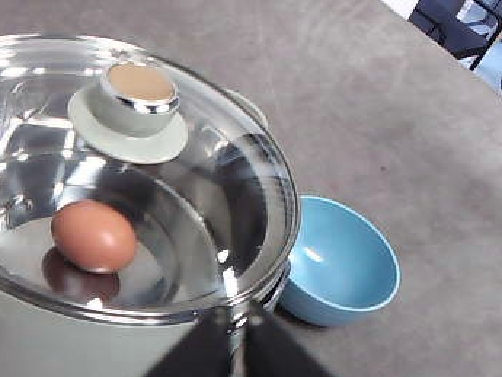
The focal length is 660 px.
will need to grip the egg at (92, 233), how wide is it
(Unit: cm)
around 5.8 centimeters
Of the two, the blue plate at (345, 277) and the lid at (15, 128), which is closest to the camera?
the lid
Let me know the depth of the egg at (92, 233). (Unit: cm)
around 41.3 centimeters
